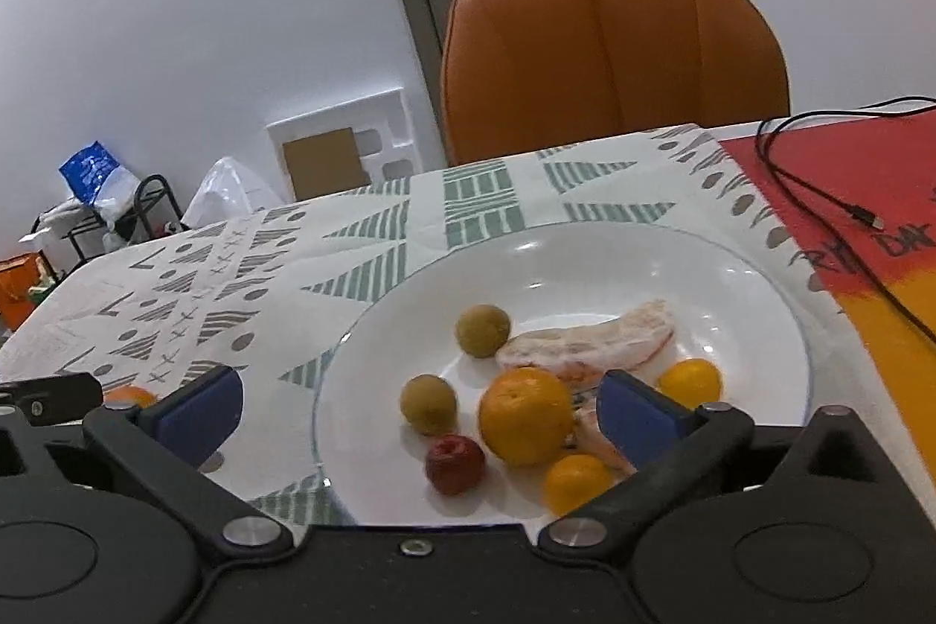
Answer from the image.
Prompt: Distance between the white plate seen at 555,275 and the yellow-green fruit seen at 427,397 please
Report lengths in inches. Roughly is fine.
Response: 4 inches.

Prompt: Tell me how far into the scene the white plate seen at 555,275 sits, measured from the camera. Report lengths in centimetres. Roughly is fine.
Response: 29 centimetres.

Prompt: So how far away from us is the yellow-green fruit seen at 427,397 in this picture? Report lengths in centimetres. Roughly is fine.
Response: 23 centimetres.

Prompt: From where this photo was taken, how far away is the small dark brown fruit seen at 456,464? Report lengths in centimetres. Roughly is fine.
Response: 20 centimetres.

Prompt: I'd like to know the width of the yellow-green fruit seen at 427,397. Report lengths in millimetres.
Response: 25 millimetres.

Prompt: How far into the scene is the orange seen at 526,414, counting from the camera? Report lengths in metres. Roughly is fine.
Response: 0.20 metres.

